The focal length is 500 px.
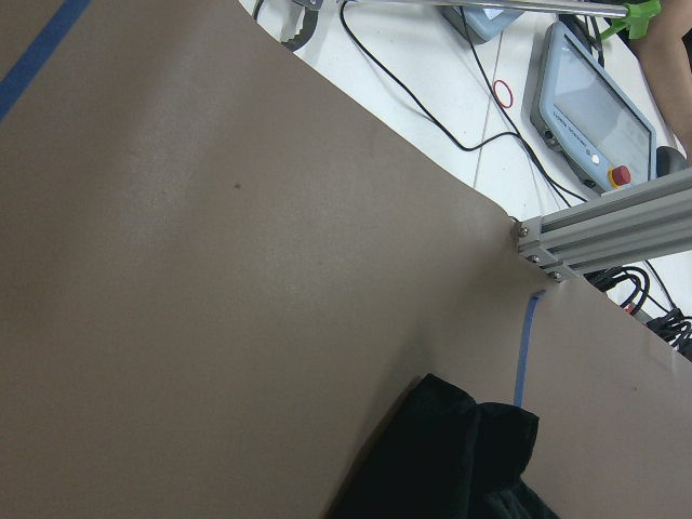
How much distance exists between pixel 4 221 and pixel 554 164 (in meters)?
0.69

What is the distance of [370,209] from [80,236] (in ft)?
0.62

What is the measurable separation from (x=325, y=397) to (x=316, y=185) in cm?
13.8

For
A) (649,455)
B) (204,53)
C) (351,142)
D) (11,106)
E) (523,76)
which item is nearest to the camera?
(11,106)

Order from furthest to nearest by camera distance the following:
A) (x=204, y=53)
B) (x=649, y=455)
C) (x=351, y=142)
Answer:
(x=649, y=455), (x=351, y=142), (x=204, y=53)

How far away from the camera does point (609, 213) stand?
1.281 feet

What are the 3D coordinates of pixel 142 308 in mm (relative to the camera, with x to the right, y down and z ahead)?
(-104, 24, 256)

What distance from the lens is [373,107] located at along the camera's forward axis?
541 millimetres

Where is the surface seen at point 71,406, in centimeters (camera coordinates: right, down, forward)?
(-12.5, 6.6, 22.9)

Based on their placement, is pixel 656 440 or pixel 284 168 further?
pixel 656 440

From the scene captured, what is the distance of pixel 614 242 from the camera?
396 mm

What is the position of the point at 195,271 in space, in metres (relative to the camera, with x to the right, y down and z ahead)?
(-0.083, 0.005, 0.277)

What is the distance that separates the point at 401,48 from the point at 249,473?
0.50 m

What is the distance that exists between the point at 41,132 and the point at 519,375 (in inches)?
14.64

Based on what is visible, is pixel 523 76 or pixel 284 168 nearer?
pixel 284 168

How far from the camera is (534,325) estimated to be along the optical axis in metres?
0.44

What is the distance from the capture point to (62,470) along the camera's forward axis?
0.22 m

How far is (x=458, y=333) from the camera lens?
38.4cm

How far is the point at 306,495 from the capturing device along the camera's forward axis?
0.28m

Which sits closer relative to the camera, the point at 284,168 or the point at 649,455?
the point at 284,168

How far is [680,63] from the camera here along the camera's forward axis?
985mm

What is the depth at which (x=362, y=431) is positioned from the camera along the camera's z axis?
313mm
